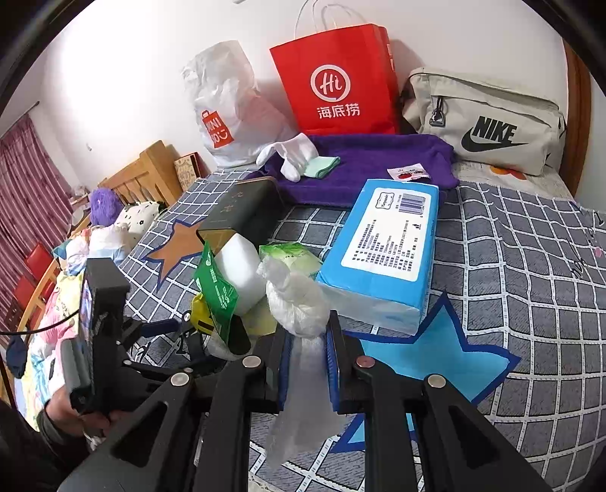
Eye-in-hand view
**Question:** Which is more close to camera, the blue tissue pack seen at x=386, y=246 or the wooden headboard seen at x=144, y=177?
Options: the blue tissue pack | the wooden headboard
**Answer:** the blue tissue pack

**Question:** For this image, determine the depth of the purple towel seen at x=371, y=162.
Options: 25.7 centimeters | 39.8 centimeters
**Answer:** 39.8 centimeters

**Question:** The red paper bag seen at x=336, y=79 or the point at x=484, y=256, farther from camera?
Options: the point at x=484, y=256 | the red paper bag seen at x=336, y=79
**Answer:** the red paper bag seen at x=336, y=79

**Question:** I want to know how far the white plastic bag seen at x=227, y=106 is from the camera.
Options: 107.7 centimeters | 25.1 centimeters | 66.3 centimeters | 40.8 centimeters
**Answer:** 40.8 centimeters

**Question:** The red paper bag seen at x=336, y=79 and the small green cloth seen at x=322, y=164: distance?
Options: 32.7 centimeters | 18.6 centimeters
**Answer:** 18.6 centimeters

**Question:** depth of the small green cloth seen at x=322, y=164
Options: 23.1 centimeters | 12.8 centimeters | 41.8 centimeters
**Answer:** 41.8 centimeters

